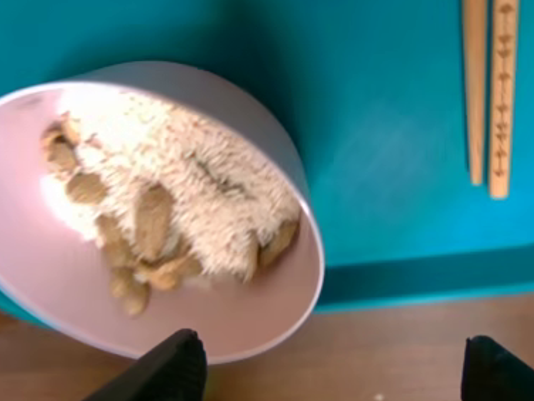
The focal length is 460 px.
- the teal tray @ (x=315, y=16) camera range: 5.8 in.
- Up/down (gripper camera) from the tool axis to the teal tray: Up.
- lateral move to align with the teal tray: 0.2 in left.
